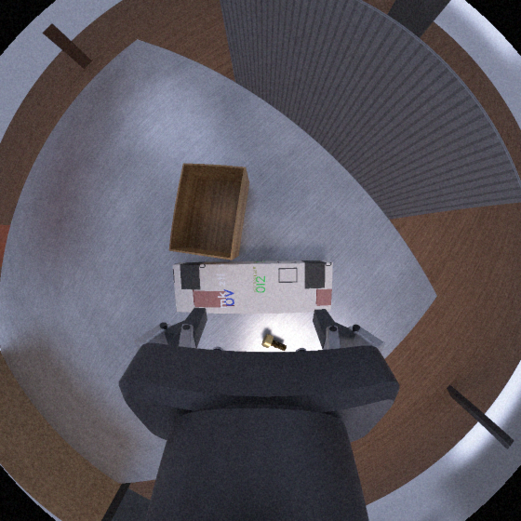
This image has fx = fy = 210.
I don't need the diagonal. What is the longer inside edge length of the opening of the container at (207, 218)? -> 3.6 inches
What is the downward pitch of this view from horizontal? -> 85°
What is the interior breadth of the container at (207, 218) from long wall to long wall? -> 2.6 inches
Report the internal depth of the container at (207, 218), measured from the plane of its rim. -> 2.2 inches
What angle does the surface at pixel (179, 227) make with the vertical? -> 0°
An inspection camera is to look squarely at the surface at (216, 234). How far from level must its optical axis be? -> 90°
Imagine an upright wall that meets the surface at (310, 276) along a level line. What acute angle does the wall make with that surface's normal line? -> 0°
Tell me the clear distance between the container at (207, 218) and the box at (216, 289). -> 0.3 inches
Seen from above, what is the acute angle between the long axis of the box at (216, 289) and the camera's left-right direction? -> 1°
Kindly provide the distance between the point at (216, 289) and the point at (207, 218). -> 3.6 inches
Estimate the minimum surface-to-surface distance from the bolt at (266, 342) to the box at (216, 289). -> 1.4 inches
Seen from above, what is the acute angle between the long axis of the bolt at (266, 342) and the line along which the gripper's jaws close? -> 25°
